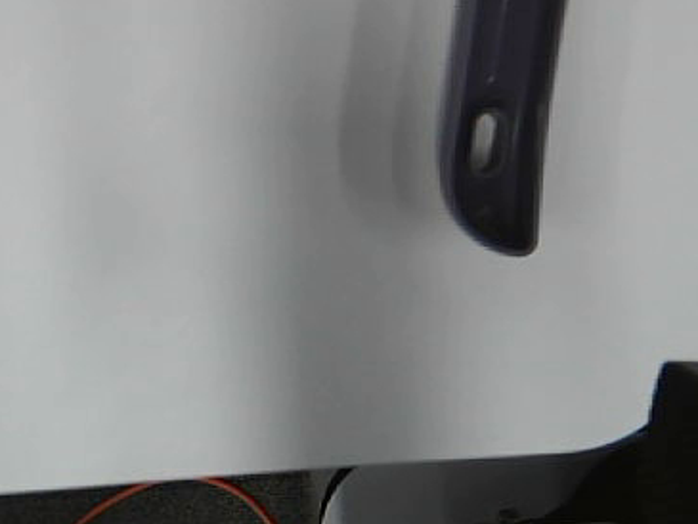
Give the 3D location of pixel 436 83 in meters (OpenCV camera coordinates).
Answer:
(0.030, -0.061, 0.320)

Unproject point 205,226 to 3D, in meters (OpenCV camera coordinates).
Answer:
(-0.049, -0.012, 0.318)

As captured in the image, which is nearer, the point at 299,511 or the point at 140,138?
the point at 140,138

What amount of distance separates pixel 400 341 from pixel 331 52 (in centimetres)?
10.1

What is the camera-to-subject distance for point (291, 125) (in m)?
0.317

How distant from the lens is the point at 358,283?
32.6 cm

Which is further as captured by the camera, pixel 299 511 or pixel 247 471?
pixel 299 511

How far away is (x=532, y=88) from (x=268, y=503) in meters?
0.896

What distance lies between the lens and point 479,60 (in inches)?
12.09

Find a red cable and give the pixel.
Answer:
(253, 505)

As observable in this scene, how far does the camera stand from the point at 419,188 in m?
0.324

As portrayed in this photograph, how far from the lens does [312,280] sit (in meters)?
0.324

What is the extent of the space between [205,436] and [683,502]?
0.225 meters

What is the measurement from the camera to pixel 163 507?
1112 millimetres

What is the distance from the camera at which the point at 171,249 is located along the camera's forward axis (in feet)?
1.042

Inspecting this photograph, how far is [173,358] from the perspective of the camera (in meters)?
0.321

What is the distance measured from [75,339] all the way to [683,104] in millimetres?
222
